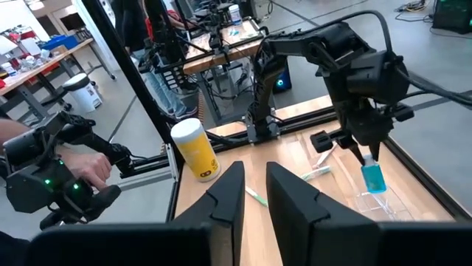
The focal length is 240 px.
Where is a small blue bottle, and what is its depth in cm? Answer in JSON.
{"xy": [371, 170], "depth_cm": 49.0}
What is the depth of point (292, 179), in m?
0.086
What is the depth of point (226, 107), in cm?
287.9
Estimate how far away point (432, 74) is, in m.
2.373
